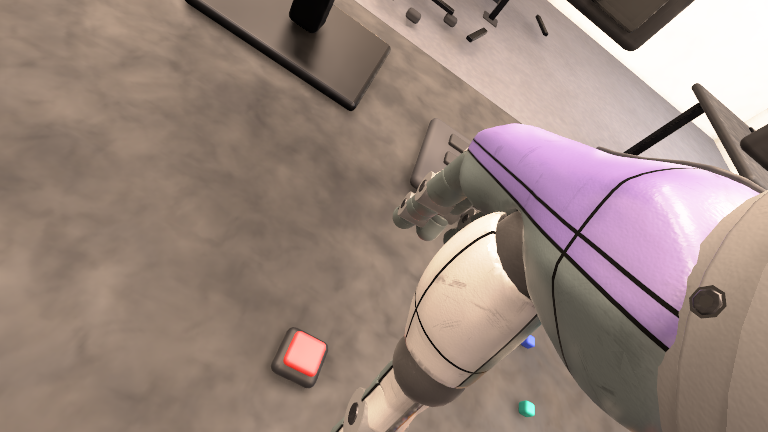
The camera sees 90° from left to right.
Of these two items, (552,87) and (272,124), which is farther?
(552,87)

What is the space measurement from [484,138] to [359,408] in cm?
9.7

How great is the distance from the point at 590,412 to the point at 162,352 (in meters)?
0.417

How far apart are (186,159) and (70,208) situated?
0.090 meters

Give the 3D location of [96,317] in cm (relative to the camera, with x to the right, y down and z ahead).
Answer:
(-18.1, 6.4, 24.4)

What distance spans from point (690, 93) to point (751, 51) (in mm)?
638

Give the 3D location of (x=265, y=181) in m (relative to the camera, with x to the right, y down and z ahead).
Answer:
(-0.110, -0.032, 0.359)

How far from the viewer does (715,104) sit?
1874mm

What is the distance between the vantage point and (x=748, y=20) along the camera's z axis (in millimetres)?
4090

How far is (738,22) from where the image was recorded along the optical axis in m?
4.124

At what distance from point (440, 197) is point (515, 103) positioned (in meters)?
2.628

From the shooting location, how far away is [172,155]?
32.6cm

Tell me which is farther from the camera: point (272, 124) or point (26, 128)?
point (272, 124)

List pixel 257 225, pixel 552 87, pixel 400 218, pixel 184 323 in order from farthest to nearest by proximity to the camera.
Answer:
pixel 552 87, pixel 257 225, pixel 184 323, pixel 400 218

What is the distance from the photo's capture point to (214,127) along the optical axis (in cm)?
36.1

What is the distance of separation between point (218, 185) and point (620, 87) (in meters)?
4.760

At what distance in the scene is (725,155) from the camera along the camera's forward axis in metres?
4.770

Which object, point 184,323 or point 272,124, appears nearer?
point 184,323

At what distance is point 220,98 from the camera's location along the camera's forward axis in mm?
383

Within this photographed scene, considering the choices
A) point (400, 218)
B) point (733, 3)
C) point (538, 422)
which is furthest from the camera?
point (733, 3)

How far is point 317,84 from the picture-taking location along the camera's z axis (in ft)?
1.483

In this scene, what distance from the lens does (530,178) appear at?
8.9 cm

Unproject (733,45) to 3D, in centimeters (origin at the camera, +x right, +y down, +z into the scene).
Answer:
(386.3, -188.4, 427.7)
